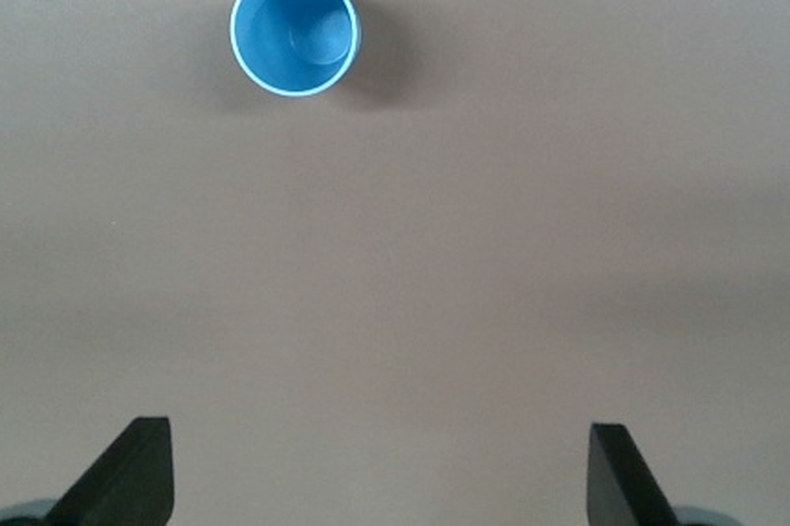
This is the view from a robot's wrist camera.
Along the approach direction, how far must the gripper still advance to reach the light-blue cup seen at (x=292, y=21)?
37.7 cm.
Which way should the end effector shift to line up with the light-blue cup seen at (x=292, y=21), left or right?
Left.
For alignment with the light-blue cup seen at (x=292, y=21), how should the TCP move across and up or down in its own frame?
9.0 cm left / 13.3 cm up.
